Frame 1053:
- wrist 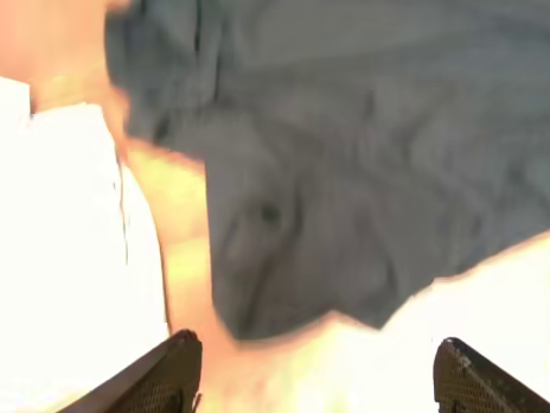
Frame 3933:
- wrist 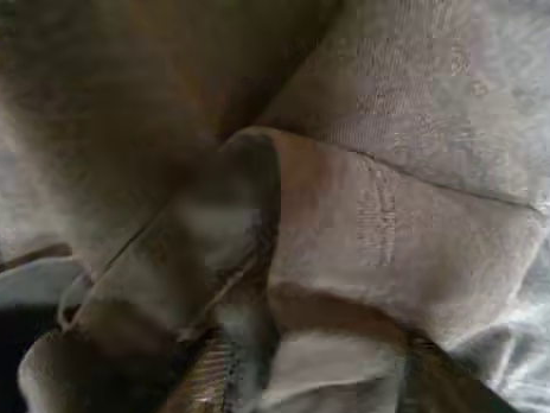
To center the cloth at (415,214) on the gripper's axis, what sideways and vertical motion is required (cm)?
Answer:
2.4 cm to the right / 3.1 cm up
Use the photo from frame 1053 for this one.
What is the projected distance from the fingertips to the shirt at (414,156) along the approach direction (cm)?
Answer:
31.8 cm
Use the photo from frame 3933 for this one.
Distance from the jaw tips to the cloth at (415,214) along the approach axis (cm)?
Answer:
1.4 cm
